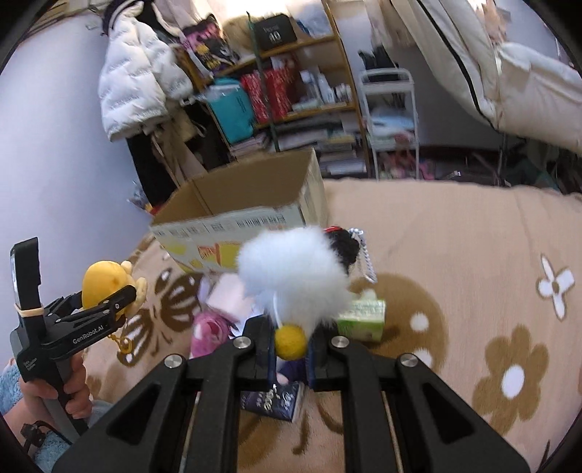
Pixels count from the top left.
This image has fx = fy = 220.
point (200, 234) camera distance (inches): 10.8
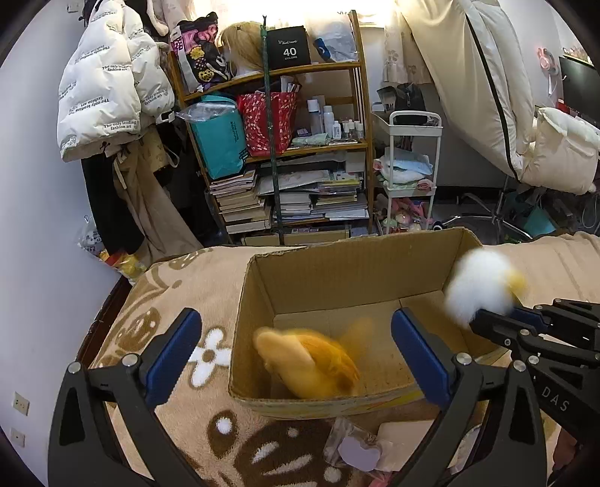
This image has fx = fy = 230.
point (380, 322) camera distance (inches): 10.1
